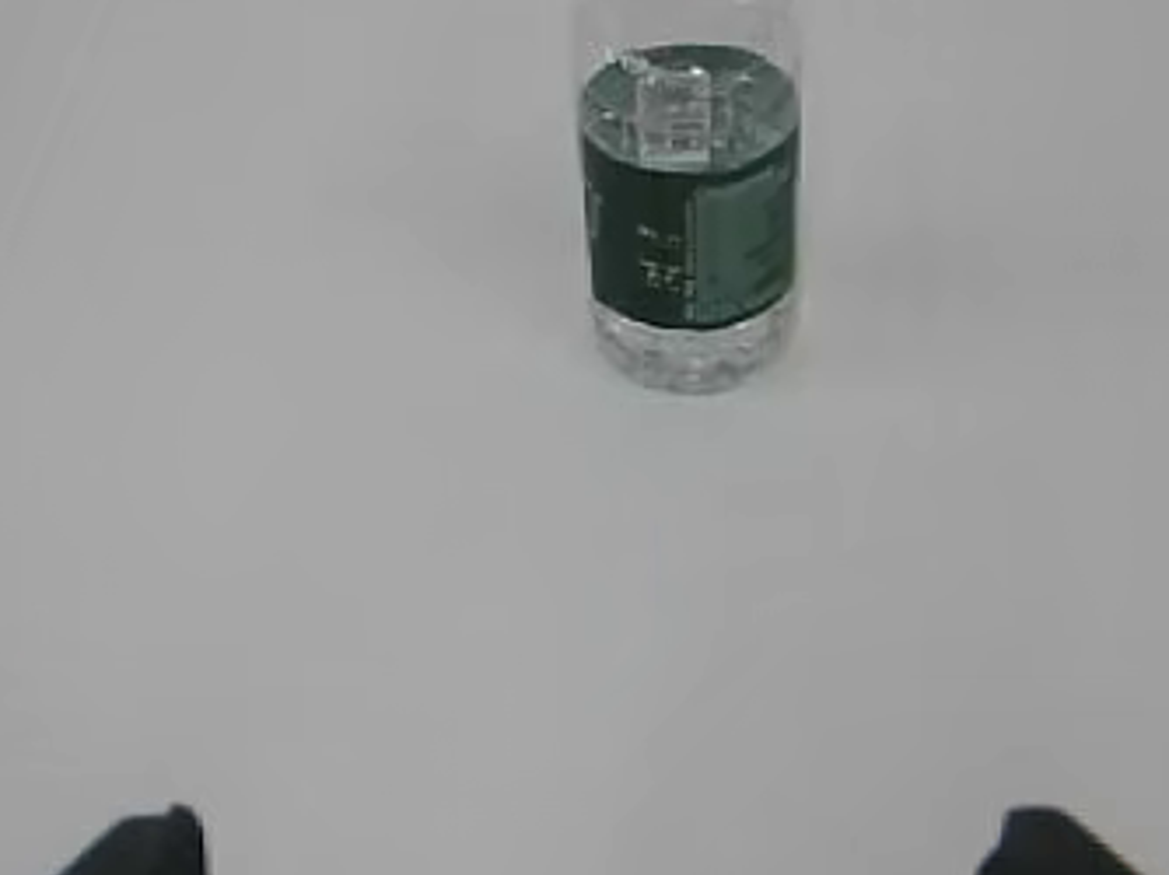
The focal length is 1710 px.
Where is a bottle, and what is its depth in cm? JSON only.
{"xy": [691, 47], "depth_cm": 42.8}
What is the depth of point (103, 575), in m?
0.458
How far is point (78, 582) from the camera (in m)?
0.456
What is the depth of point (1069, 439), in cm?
47.6
